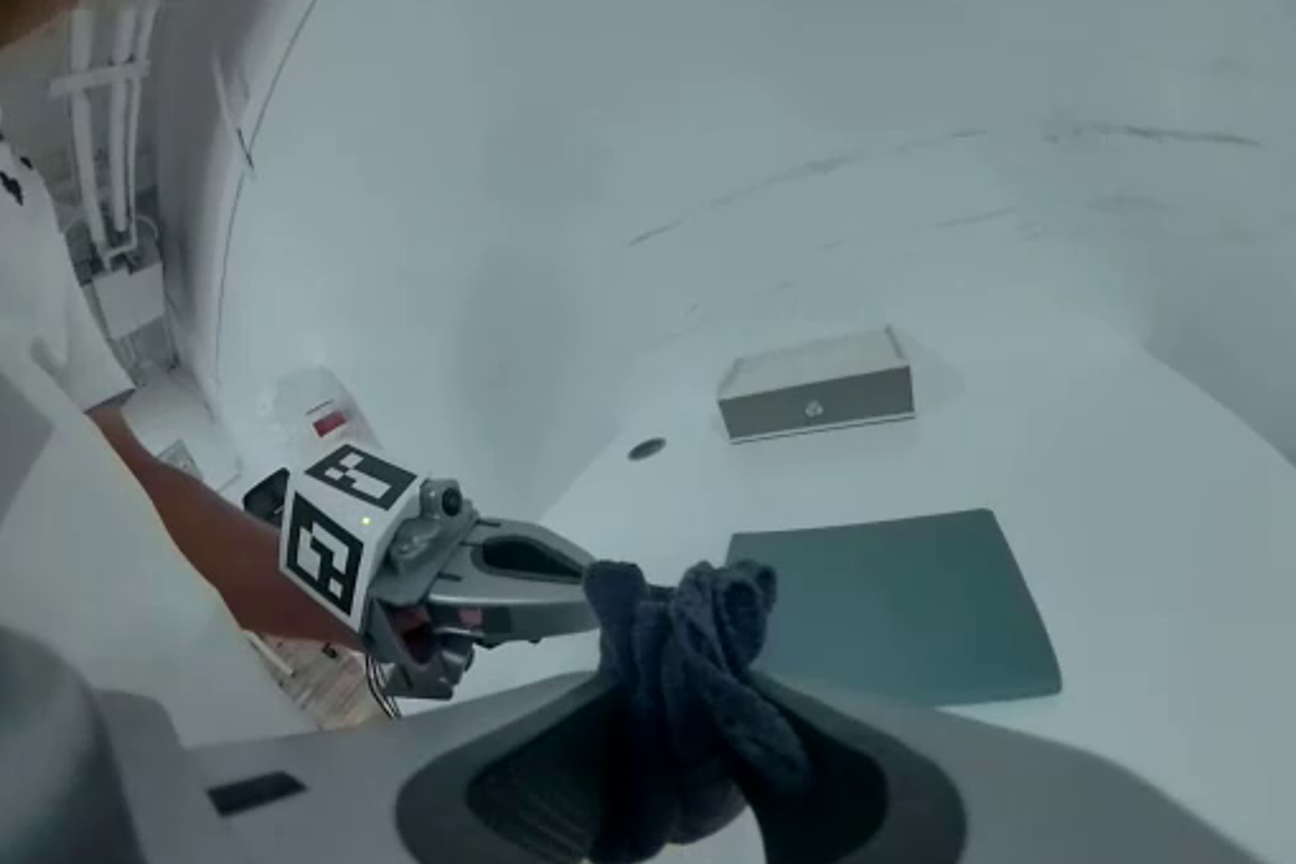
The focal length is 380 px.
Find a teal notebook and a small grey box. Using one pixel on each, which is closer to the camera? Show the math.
Teal notebook: pixel (916, 611), depth: about 20.5 cm
Small grey box: pixel (852, 379), depth: about 40.6 cm
Compare the depths: 20.5 < 40.6
Answer: teal notebook
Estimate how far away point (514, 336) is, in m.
0.689
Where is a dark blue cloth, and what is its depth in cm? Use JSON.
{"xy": [689, 733], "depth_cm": 9.0}
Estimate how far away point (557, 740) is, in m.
0.072
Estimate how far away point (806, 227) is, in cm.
42.5
